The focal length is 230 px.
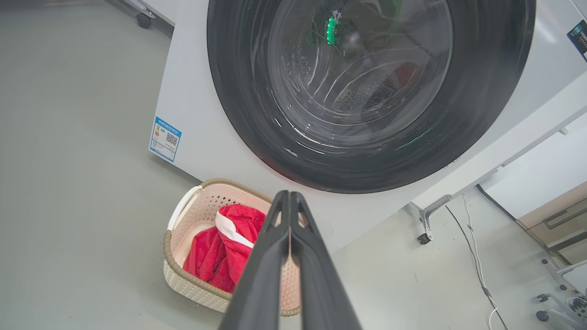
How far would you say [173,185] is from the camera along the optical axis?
557mm

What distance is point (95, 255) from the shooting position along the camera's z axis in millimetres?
384

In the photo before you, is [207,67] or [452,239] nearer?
[207,67]

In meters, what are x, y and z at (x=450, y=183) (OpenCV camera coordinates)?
(0.732, 0.099, 1.039)

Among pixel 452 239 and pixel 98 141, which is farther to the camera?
pixel 452 239

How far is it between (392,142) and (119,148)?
0.620 meters

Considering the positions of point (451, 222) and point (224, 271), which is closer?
point (224, 271)

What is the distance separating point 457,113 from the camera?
0.342 metres

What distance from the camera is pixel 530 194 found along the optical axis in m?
2.614

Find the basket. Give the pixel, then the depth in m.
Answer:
[182, 280], 0.315 m

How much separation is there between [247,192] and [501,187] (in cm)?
349.4

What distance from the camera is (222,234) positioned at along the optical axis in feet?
1.345

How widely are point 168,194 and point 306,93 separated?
1.305ft

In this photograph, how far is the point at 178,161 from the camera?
55.5 cm

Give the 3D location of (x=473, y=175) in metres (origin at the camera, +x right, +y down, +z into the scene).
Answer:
(0.806, 0.062, 0.991)

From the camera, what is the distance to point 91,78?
0.632 m

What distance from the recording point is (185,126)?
1.622 ft

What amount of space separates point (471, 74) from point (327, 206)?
364 mm
